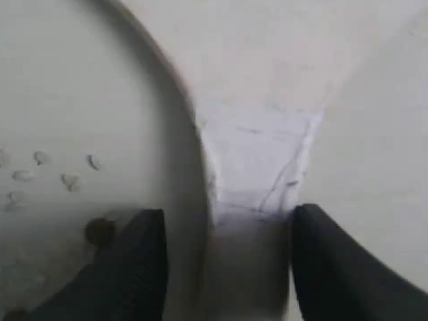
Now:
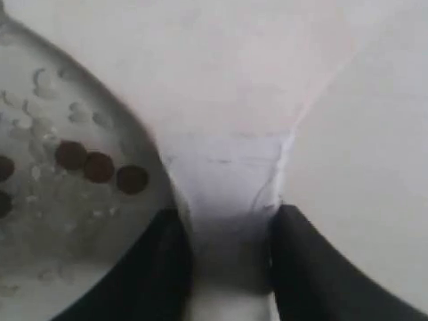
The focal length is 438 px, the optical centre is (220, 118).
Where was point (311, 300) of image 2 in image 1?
on the gripper
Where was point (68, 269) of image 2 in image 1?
out of view
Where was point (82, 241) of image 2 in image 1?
out of view
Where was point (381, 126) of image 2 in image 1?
[361, 209]
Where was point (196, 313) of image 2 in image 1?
out of view
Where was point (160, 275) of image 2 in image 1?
on the gripper
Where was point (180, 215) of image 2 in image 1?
on the gripper
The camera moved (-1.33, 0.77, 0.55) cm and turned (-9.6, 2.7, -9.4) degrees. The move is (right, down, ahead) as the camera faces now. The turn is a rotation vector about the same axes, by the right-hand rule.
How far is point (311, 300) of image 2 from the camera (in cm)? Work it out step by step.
Match in image 1: it moves with the camera, so can't triangulate
Estimated depth ≈ 7.8 cm
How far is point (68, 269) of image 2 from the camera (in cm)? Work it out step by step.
Match in image 1: out of view, so can't triangulate
Estimated depth ≈ 12.5 cm
